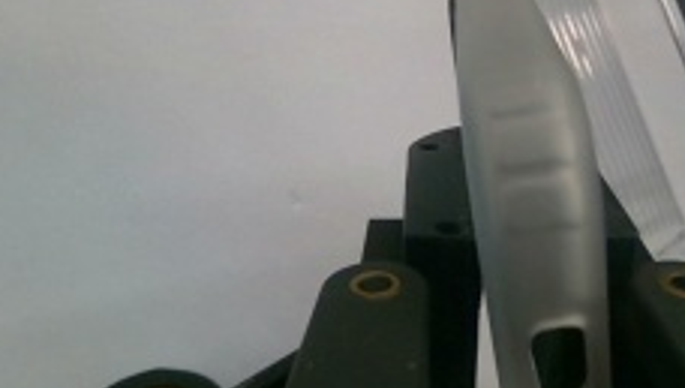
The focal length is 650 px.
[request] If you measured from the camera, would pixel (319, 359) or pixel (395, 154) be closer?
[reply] pixel (319, 359)
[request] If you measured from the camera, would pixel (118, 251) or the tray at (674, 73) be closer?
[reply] pixel (118, 251)
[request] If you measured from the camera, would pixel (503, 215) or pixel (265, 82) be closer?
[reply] pixel (503, 215)
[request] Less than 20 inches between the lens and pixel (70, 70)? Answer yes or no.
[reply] yes
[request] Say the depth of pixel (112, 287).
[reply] 7.0 inches
